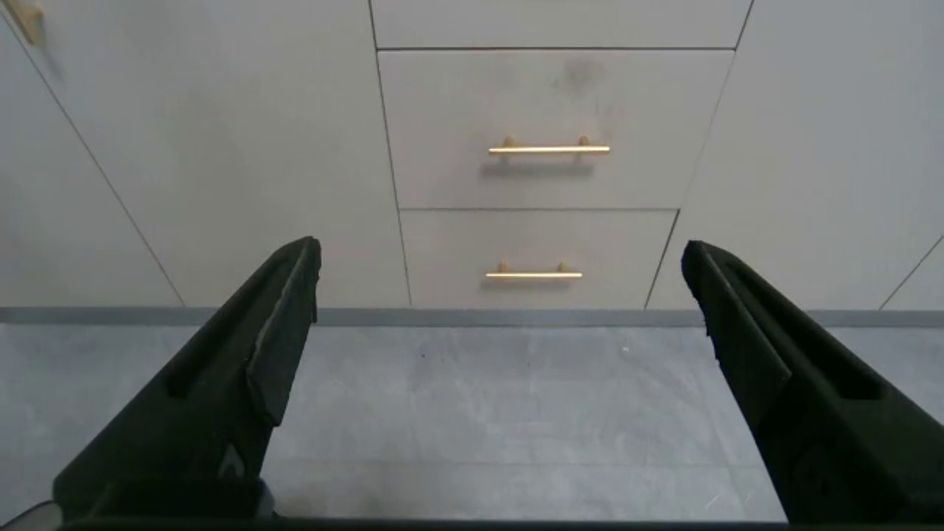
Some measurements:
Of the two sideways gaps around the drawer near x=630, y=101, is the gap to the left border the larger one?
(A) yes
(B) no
A
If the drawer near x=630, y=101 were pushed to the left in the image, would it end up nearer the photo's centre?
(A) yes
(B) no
A
